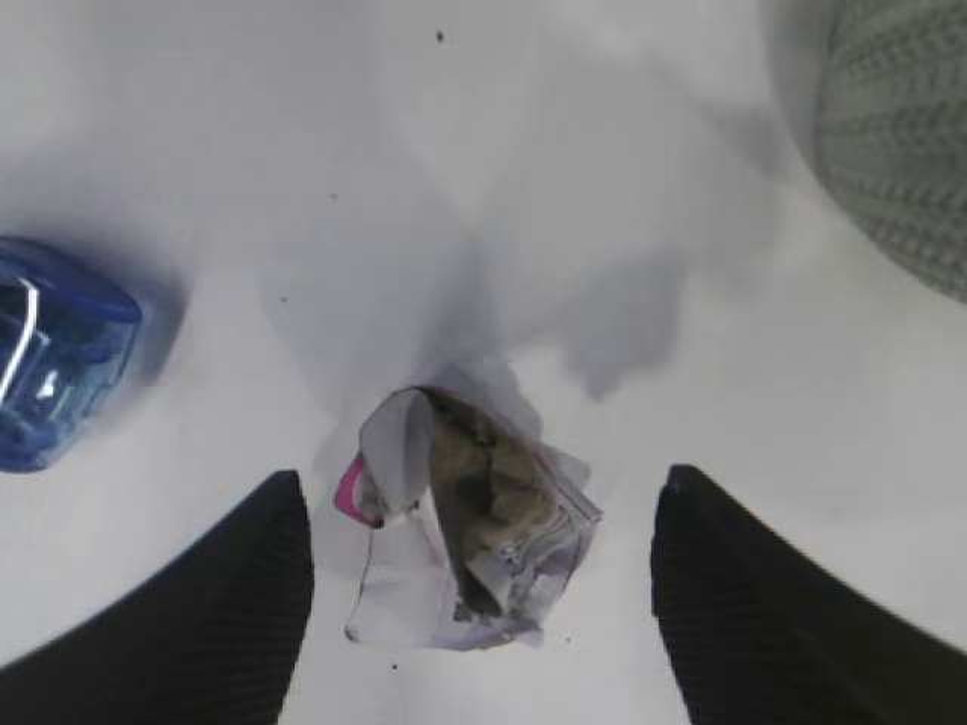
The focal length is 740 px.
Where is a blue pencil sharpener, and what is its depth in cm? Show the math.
Pixel: (68, 320)
Opposite edges: (71, 257), (71, 444)
Apparent size = 444 - 257 = 187 px
True size: about 3.4 cm
Depth = focal length * true size / apparent size = 740 * 3.4 / 187 = 13.5 cm
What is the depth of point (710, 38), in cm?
14.7
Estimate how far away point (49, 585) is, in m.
0.150
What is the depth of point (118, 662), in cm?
6.9
